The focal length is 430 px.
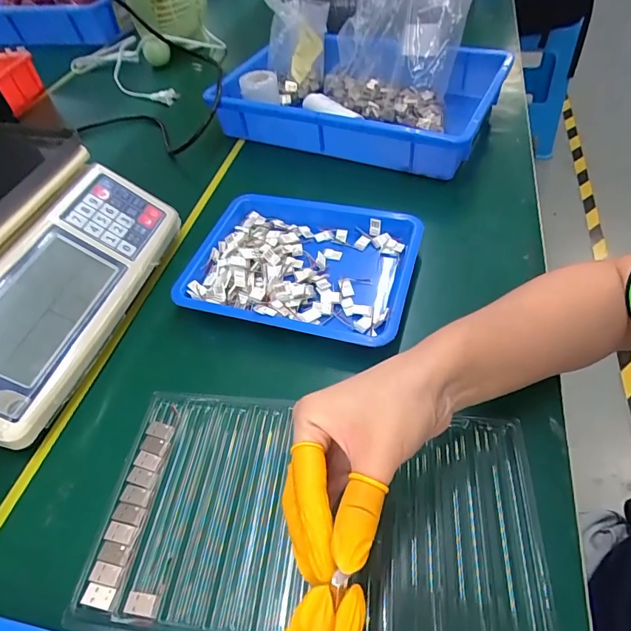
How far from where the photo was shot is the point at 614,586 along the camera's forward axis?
1.211ft

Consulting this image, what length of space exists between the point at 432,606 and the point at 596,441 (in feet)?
3.260

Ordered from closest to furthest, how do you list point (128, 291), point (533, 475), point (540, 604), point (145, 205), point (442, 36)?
point (540, 604), point (533, 475), point (128, 291), point (145, 205), point (442, 36)

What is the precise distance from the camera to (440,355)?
0.237 metres

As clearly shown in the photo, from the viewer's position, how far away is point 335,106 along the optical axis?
2.030ft

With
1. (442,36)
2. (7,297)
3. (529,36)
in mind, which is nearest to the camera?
(7,297)

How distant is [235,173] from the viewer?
2.057ft

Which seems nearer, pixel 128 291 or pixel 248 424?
pixel 248 424

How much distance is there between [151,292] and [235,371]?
128 millimetres

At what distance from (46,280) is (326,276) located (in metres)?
0.252

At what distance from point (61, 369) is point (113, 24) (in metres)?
0.878

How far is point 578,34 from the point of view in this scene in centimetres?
144.8

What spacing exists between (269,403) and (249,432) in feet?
0.092

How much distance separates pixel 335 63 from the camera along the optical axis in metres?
0.658

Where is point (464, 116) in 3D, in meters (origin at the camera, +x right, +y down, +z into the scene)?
(0.212, -0.283, 0.613)

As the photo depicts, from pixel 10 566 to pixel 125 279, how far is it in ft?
0.788

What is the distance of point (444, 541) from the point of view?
0.307 metres

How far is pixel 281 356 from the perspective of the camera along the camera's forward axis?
38.7cm

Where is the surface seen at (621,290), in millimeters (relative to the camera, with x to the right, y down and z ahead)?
(226, -19, 319)

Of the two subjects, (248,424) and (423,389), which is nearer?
(423,389)

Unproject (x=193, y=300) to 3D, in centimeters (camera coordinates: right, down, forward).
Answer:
(-11.4, -1.4, 40.3)

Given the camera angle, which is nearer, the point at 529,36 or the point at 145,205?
the point at 145,205

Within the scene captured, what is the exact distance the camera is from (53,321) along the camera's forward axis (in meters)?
0.370
